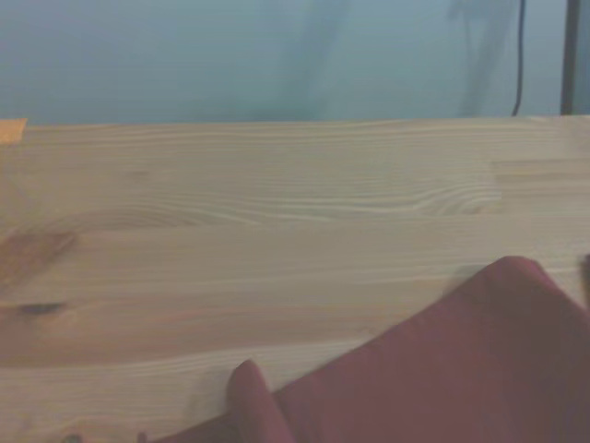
Q1. How much distance separates the camera from point (139, 233)? No need to be exact. Tell me briefly.
A1. 15 inches from the camera.

Q2. How much distance separates the camera from point (159, 101)? No need to be exact. Tell me briefly.
A2. 32 inches from the camera.

Q3. How much distance separates the camera from point (222, 74)? No need to be exact. Tell me briefly.
A3. 32 inches from the camera.

Q4. How much distance separates the camera from point (413, 246)? No need to be exact. Tell me briefly.
A4. 15 inches from the camera.

Q5. How much distance separates the camera from point (460, 184)? No need to be exact. Tell me briefly.
A5. 16 inches from the camera.

Q6. How much distance separates the camera from point (152, 200)? No need to be exact. Tell me briefly.
A6. 15 inches from the camera.

